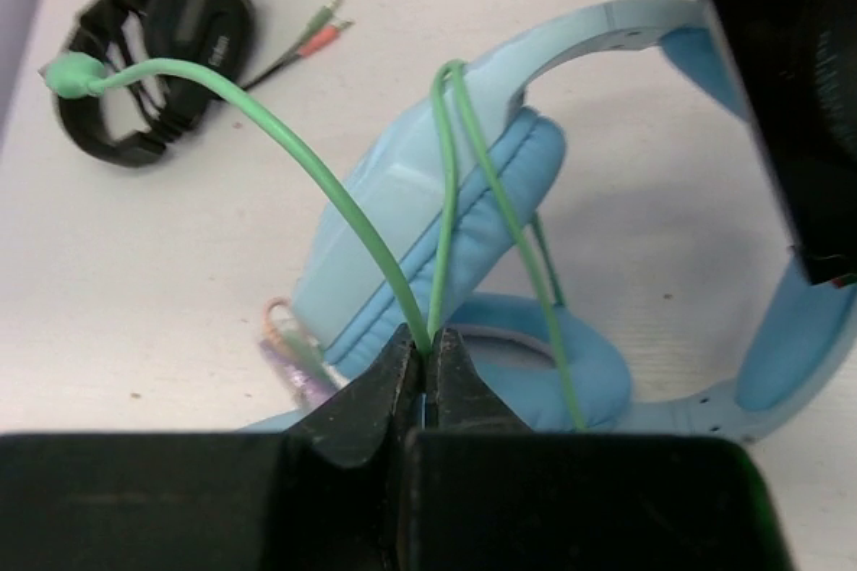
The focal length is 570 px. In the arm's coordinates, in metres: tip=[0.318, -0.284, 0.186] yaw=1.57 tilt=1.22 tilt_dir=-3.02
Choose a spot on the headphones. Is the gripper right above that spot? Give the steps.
Headphones: pixel (188, 0)
Spot straight below the gripper: (511, 381)
Offset right in the image ≈ -0.235 m
Offset up in the image ≈ 0.286 m
Image right, in the arm's axes = (cos(yaw), sin(yaw)) = (cos(1.57), sin(1.57)) = (0.001, 1.000)
Image up, in the arm's axes = (-sin(yaw), cos(yaw)) = (-1.000, 0.001)
Move = offset right × image right + offset up × image up = -0.235 × (0.001, 1.000) + 0.286 × (-1.000, 0.001) = (-0.286, -0.235) m
Target = tip + move = (0.318, -0.284) + (-0.286, -0.235) = (0.032, -0.519) m
Length of the move = √((-0.286)² + (-0.235)²) = 0.370 m
Lined up (within 0.02 m)? 0.370 ≥ 0.02, so no
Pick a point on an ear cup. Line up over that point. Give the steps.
Ear cup: pixel (535, 140)
Spot straight below the gripper: (511, 381)
Offset right in the image ≈ 0.027 m
Offset up in the image ≈ 0.064 m
Image right, in the arm's axes = (cos(yaw), sin(yaw)) = (cos(1.57), sin(1.57)) = (0.001, 1.000)
Image up, in the arm's axes = (-sin(yaw), cos(yaw)) = (-1.000, 0.001)
Move = offset right × image right + offset up × image up = 0.027 × (0.001, 1.000) + 0.064 × (-1.000, 0.001) = (-0.064, 0.027) m
Target = tip + move = (0.318, -0.284) + (-0.064, 0.027) = (0.254, -0.257) m
Length of the move = √((-0.064)² + 0.027²) = 0.069 m
Lined up before the move (within 0.02 m)? 0.069 ≥ 0.02, so no
